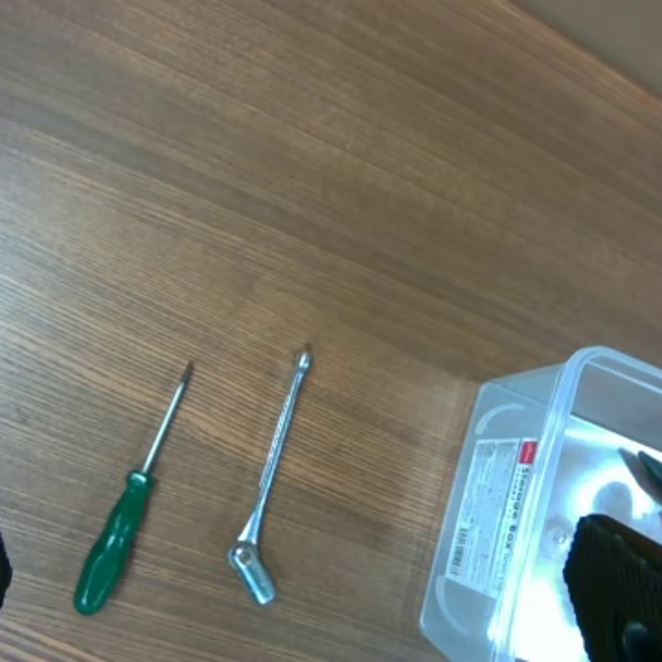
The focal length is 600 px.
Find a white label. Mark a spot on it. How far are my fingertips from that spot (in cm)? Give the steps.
Where the fingertips would meet: at (285, 544), depth: about 9.5 cm
White label: at (504, 456), depth: about 31.8 cm
Ahead = object depth - fingertip depth = 31.8 - 9.5 = 22.3 cm
Right of the fingertips: about 11.5 cm
Down from the fingertips: about 3.3 cm
Total distance = sqrt(ahead^2 + right^2 + down^2) = sqrt(22.3^2 + 11.5^2 + 3.3^2) = 25.3 cm
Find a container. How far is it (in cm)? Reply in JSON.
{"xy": [497, 618], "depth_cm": 26.9}
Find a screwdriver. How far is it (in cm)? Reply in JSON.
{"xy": [103, 563], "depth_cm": 30.5}
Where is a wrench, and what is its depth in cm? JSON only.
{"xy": [243, 552], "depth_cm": 32.7}
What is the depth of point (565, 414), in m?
0.286
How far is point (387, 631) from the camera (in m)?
0.348
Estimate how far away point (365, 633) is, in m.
0.345
